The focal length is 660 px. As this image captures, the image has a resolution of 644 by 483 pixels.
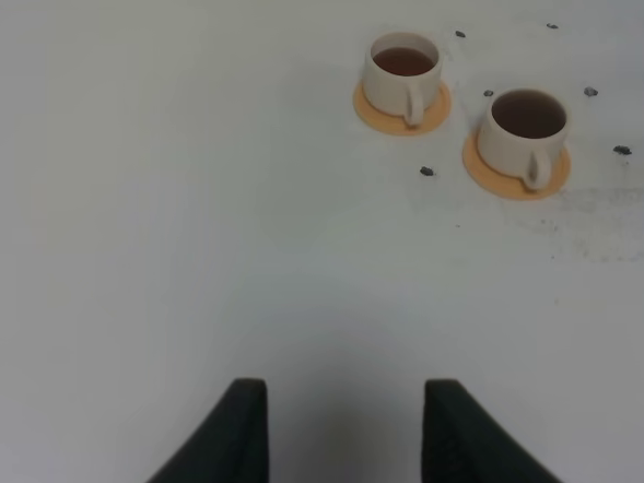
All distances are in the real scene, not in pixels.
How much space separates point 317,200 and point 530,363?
183 millimetres

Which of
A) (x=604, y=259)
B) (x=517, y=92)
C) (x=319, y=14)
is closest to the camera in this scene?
(x=604, y=259)

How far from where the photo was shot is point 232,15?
2.007 ft

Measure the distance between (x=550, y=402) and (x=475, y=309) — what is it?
0.071 meters

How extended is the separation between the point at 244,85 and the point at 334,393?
0.936ft

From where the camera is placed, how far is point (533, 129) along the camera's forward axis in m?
0.487

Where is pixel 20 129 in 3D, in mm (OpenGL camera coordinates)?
(-237, 88, -528)

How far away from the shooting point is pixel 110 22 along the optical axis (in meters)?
0.608

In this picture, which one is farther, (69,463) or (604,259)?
(604,259)

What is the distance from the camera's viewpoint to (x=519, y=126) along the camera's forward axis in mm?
490

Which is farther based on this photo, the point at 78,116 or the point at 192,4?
the point at 192,4

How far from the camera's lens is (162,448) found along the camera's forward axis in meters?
0.369

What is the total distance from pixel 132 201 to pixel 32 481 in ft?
0.652

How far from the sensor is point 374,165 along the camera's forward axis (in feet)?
1.638

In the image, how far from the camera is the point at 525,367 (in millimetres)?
394

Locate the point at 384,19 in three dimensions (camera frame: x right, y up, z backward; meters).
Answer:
(0.057, 0.203, -0.607)

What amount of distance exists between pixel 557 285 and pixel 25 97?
1.432 ft

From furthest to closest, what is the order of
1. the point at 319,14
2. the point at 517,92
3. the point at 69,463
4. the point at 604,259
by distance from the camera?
the point at 319,14 > the point at 517,92 > the point at 604,259 > the point at 69,463

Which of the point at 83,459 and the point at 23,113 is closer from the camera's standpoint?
the point at 83,459

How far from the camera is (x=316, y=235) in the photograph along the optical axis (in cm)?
46.0

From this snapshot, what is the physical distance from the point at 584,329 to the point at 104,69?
430 mm

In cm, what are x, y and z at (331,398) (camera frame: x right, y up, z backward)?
(0.6, -9.0, -38.5)

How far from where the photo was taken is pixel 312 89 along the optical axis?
55.3 centimetres
